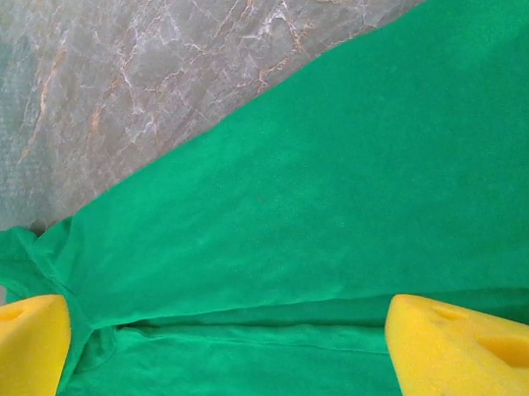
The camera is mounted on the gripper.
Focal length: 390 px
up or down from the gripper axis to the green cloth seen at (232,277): down
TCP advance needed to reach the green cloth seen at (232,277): 5.0 inches
